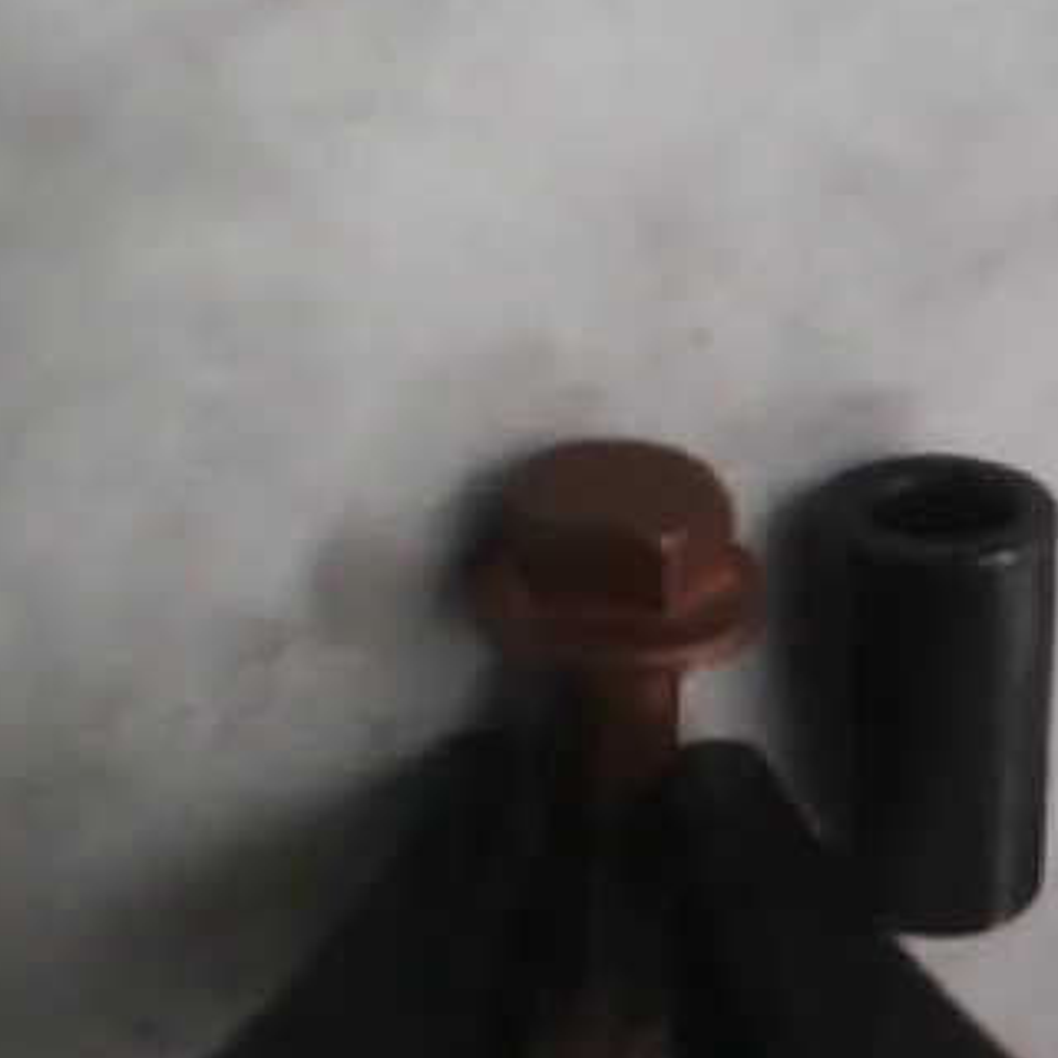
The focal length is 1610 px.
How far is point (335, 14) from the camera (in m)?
0.091
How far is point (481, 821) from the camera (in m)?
0.100
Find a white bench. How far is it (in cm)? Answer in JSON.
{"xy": [47, 90], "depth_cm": 8.6}
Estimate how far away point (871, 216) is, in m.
0.112
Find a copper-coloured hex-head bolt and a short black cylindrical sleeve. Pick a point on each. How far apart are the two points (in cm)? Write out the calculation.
Copper-coloured hex-head bolt: at (603, 563), depth ≈ 10.0 cm
Short black cylindrical sleeve: at (937, 682), depth ≈ 10.9 cm
Gap in the image plane ≈ 2.4 cm
Depth gap = 10.9 - 10.0 = 0.9 cm
Distance = √(gap in the image plane² + depth gap²) = √(2.4² + 0.9²) = 2.6 cm
